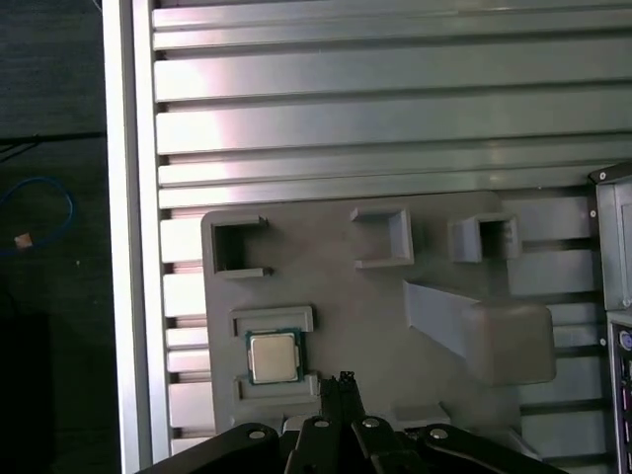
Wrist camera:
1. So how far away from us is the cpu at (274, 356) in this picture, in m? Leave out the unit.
0.264
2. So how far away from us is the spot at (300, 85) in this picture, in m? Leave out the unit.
0.290
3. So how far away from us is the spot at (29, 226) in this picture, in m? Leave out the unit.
1.137
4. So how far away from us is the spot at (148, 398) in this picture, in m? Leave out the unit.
0.285
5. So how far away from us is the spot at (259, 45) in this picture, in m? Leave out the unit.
0.292
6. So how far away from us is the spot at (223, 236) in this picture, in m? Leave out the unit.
0.257
